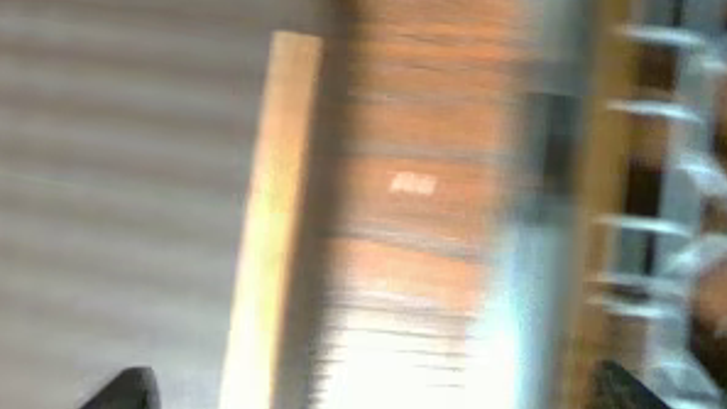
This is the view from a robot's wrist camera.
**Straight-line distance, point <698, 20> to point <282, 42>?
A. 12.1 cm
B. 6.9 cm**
A

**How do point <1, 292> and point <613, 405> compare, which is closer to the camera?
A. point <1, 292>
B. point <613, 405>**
B

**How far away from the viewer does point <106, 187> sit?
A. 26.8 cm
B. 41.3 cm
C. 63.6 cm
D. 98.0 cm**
A

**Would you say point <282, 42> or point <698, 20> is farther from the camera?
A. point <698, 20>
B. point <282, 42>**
B

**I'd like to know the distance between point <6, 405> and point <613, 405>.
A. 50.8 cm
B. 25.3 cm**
B

